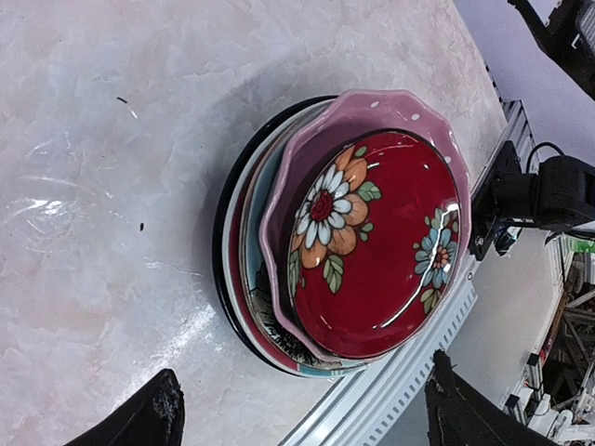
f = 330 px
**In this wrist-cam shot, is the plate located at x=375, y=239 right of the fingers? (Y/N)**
Y

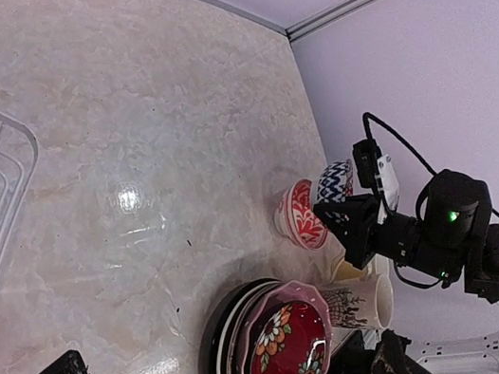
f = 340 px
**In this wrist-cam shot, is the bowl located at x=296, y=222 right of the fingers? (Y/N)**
Y

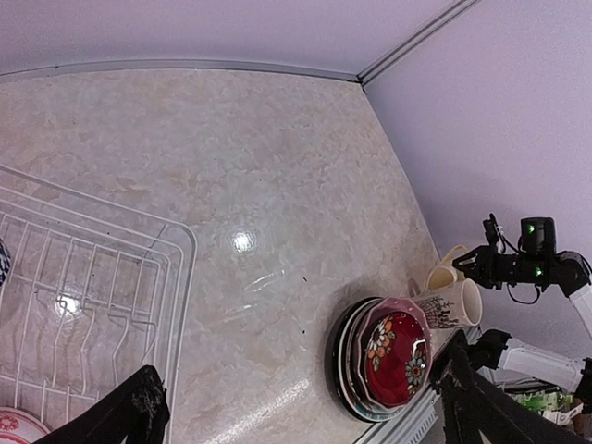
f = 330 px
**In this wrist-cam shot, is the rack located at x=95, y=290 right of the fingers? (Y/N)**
N

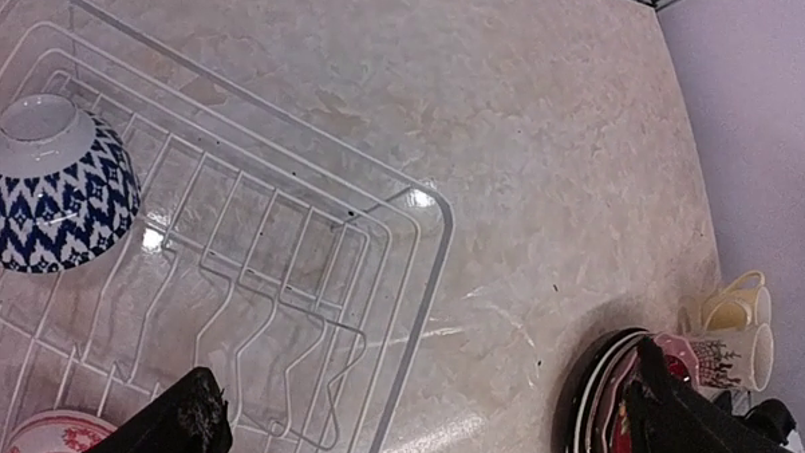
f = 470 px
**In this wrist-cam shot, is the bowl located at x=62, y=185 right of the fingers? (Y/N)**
N

